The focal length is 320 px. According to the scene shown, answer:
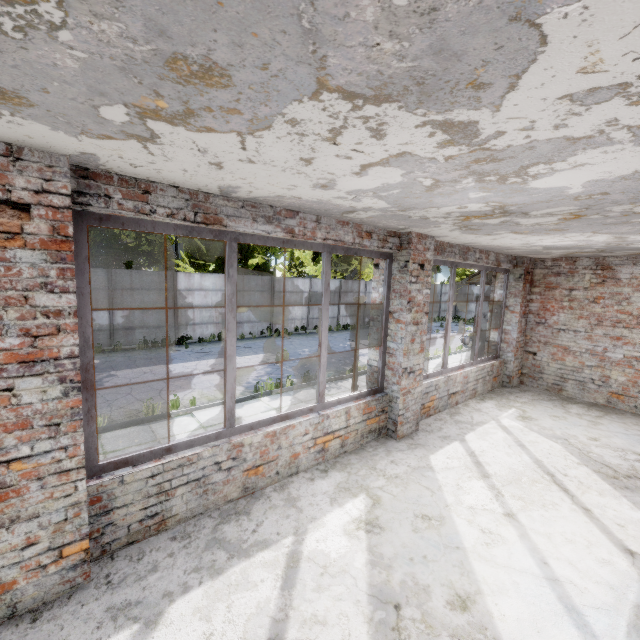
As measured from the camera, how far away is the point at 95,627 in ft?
7.27

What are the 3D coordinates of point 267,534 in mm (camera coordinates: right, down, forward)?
(-505, 2065, 3080)

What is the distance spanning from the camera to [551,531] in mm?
3271

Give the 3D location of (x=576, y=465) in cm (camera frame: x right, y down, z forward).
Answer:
(363, 206, 452)

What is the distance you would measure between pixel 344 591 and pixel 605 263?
8.06 m

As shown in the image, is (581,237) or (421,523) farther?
(581,237)

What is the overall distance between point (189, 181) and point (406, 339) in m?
3.56

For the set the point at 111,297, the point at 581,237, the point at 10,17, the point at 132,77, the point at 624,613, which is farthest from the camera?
the point at 111,297

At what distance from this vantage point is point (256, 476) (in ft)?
12.0

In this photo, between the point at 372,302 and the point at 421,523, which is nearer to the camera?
the point at 421,523

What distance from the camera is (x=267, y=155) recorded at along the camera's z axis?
1991 millimetres

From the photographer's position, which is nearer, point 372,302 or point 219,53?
point 219,53

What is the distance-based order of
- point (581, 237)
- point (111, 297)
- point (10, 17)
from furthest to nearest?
point (111, 297), point (581, 237), point (10, 17)

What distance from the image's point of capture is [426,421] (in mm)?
5770

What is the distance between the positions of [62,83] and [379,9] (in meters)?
1.29

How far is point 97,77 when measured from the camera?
126 centimetres

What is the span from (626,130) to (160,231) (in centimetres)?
314

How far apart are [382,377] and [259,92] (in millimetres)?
4395

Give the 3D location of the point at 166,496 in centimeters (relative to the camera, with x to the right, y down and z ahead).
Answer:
(-146, 167, 304)

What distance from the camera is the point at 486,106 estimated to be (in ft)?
4.42

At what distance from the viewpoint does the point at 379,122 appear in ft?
4.99

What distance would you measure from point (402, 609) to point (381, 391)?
2922 mm

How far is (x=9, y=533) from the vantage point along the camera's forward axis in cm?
219
